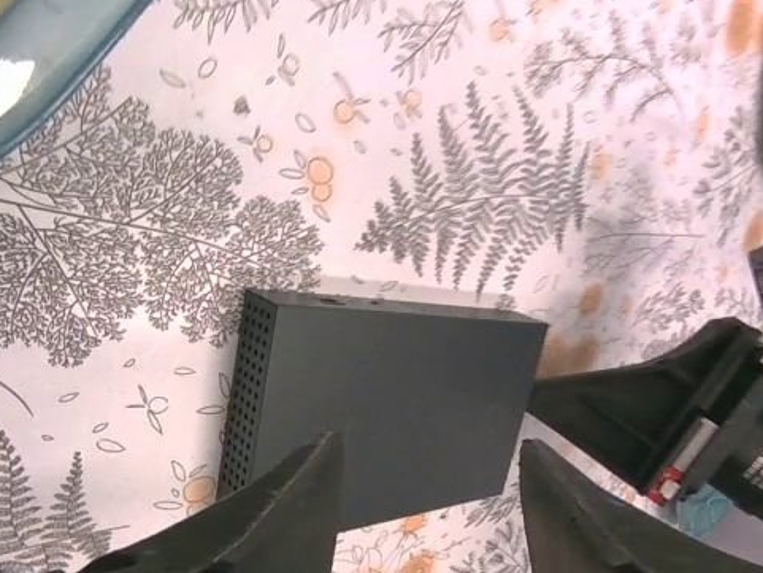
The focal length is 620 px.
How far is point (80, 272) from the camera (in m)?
0.191
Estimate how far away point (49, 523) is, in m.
0.210
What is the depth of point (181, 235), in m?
0.208
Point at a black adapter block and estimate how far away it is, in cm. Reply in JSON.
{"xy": [421, 384], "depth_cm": 27.4}
